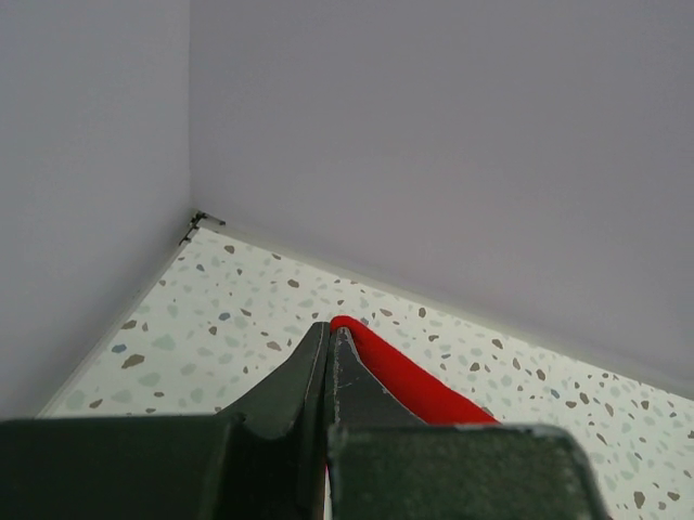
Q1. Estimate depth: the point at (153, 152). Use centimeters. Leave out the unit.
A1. 52.4

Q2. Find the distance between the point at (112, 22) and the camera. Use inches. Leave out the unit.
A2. 14.9

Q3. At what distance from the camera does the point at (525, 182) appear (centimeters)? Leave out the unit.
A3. 53.5

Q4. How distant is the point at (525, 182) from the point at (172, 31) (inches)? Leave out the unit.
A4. 17.9

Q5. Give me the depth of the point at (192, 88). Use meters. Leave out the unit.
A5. 0.551

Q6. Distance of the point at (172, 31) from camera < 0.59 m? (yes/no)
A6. Yes

